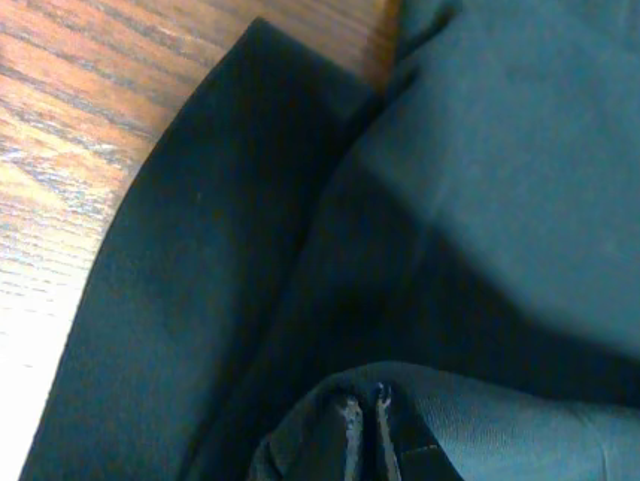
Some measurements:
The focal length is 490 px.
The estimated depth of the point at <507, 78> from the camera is 8.3 inches.
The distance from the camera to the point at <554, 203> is 8.8 inches.
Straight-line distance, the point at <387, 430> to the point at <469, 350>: 5.8 inches.
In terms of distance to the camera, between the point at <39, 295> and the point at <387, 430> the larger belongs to the point at <39, 295>.
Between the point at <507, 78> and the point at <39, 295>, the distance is 8.0 inches.
